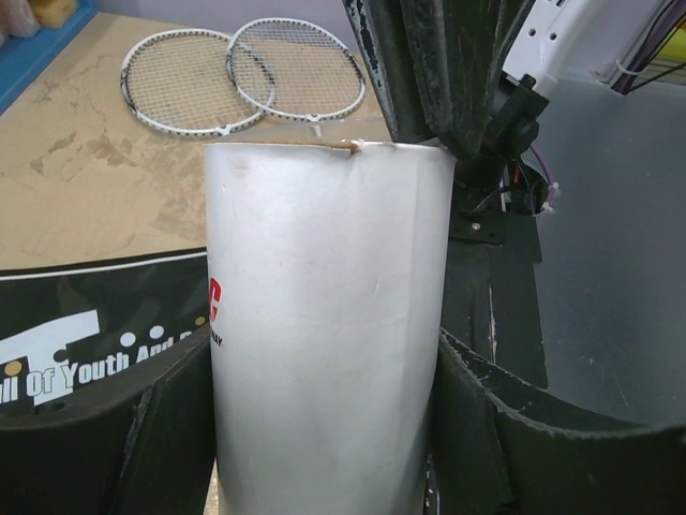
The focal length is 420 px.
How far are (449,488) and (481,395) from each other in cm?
3.5

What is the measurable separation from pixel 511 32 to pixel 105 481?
12.0 centimetres

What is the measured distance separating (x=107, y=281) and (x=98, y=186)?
5.63 inches

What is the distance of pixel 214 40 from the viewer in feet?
2.090

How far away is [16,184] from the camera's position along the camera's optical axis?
0.454 metres

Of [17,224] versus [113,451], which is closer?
[113,451]

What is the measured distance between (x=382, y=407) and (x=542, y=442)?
1.67 inches

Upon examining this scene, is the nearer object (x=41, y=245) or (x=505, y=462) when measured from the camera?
(x=505, y=462)

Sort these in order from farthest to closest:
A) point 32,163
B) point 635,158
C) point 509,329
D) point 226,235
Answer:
point 635,158 > point 32,163 > point 509,329 > point 226,235

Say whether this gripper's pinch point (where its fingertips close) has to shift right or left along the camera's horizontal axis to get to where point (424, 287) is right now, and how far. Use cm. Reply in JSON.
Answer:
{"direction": "right", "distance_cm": 2.5}

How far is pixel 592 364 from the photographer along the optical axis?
401mm

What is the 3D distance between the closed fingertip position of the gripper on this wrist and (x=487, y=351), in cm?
29.4

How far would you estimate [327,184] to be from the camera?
0.258 feet

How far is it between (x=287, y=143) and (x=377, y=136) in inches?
19.61

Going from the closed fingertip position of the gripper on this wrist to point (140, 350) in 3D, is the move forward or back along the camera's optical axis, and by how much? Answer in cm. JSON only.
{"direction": "forward", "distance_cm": 20.4}

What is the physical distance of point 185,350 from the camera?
109 millimetres

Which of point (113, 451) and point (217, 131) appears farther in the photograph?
point (217, 131)

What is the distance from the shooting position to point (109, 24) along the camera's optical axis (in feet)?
2.081

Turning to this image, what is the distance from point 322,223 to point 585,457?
55 millimetres

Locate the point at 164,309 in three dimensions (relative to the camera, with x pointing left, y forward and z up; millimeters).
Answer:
(166, 374, -44)

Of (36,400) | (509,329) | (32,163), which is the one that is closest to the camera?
(36,400)

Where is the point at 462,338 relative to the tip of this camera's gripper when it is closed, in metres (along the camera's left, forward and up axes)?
(-0.118, 0.257, -0.051)

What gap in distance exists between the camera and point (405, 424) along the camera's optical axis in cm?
9.7

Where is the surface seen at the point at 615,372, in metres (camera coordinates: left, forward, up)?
(-0.256, 0.398, -0.108)

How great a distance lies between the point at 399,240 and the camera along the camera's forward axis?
0.085m

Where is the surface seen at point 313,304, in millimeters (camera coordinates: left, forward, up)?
(7, 83, -9)

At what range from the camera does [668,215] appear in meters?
0.516
